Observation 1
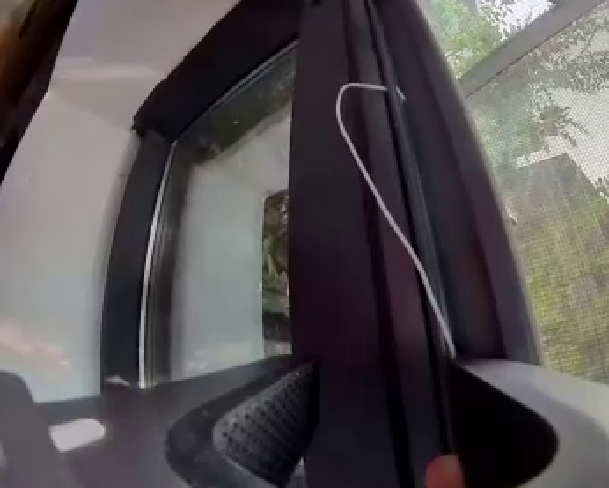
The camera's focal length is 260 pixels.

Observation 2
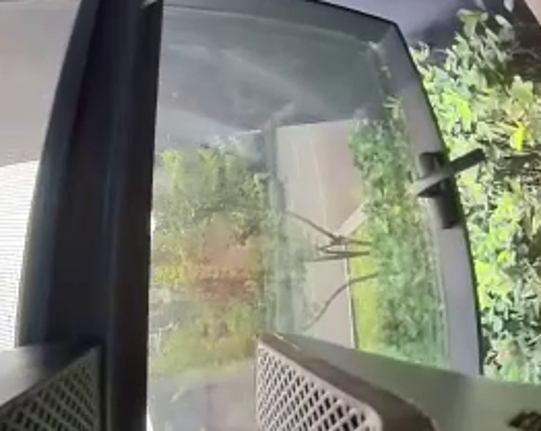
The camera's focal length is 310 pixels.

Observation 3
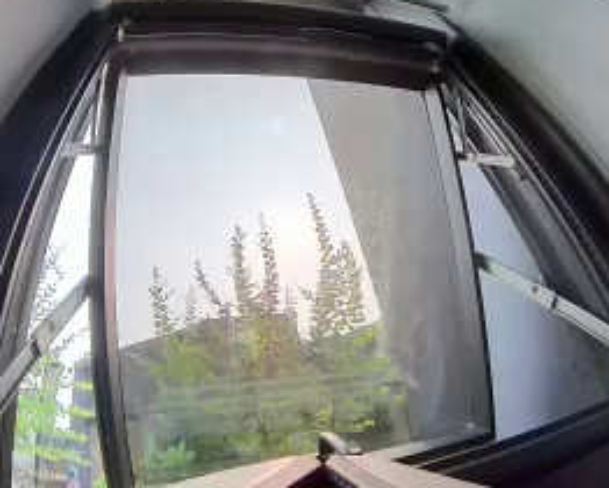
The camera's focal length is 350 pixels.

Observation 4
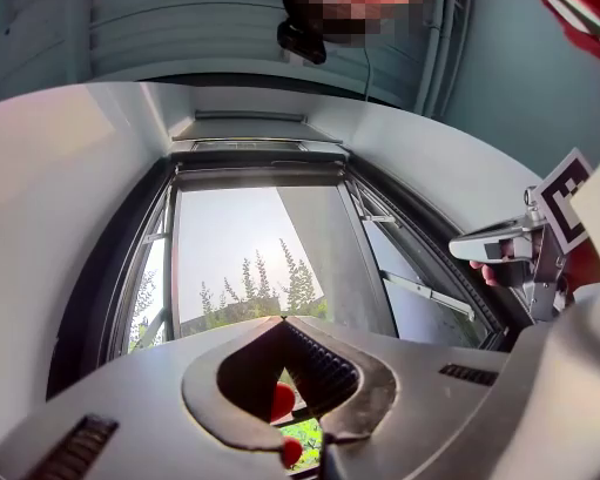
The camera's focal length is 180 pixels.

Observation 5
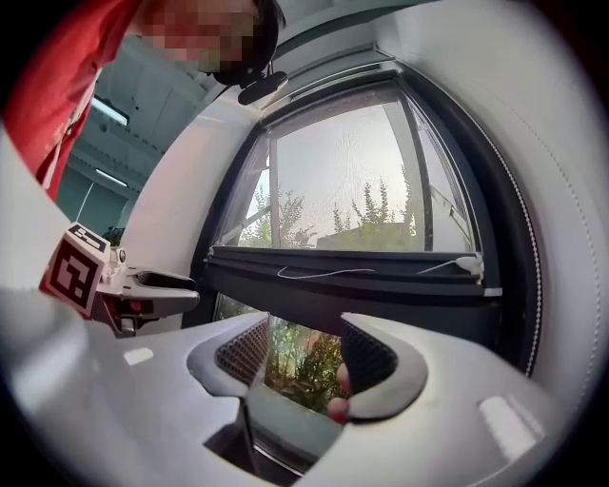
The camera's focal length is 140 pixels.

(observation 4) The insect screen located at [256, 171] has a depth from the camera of 60.1 centimetres.
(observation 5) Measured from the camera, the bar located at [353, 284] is 19.8 centimetres away.
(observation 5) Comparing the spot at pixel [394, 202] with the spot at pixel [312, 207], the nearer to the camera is the spot at pixel [394, 202].
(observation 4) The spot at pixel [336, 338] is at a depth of 7.9 centimetres.
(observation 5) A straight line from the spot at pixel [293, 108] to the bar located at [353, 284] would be 80.5 centimetres long.
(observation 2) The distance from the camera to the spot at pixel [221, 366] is 31.3 centimetres.
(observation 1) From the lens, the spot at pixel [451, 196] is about 9.9 centimetres away.
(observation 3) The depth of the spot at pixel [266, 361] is 55.3 centimetres.
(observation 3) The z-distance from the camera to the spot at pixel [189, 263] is 56.5 centimetres.
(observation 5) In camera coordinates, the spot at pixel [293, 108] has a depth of 55.3 centimetres.
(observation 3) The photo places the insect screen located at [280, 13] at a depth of 62.9 centimetres.
